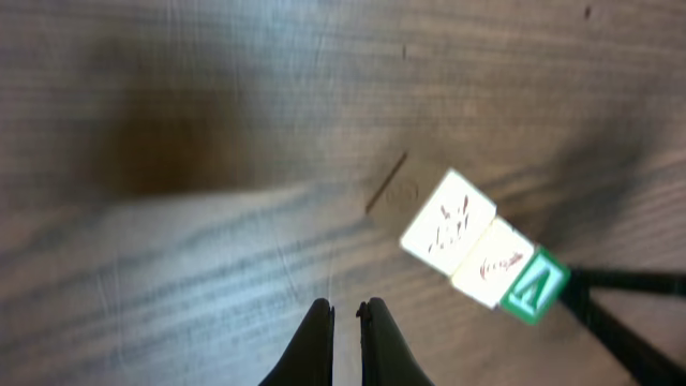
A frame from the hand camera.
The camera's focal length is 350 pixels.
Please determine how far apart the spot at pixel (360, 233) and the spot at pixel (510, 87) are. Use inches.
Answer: About 3.6 in, straight-line.
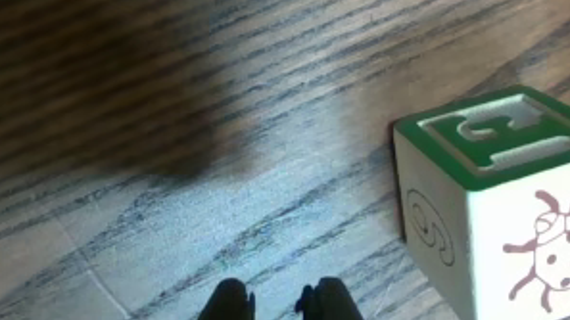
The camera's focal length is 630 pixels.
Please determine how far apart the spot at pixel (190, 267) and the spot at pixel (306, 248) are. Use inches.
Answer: About 0.9 in, straight-line.
